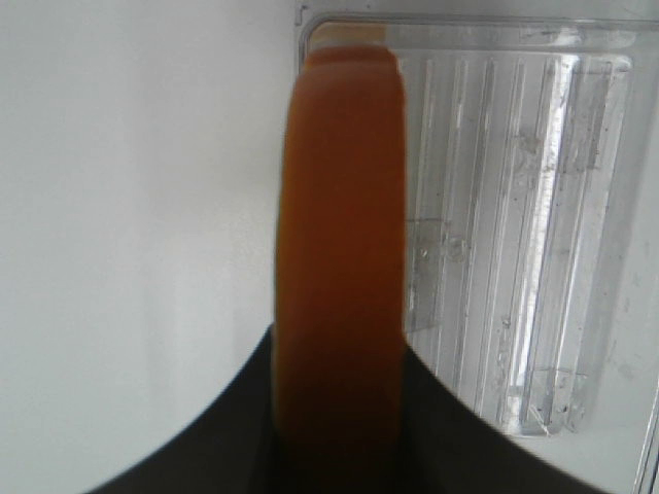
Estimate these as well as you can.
the point at (x=146, y=294) camera depth: 8.4 inches
range to the point at (x=237, y=461): 2.6 inches
more distant of the point at (x=88, y=95) / the point at (x=226, y=364): the point at (x=226, y=364)
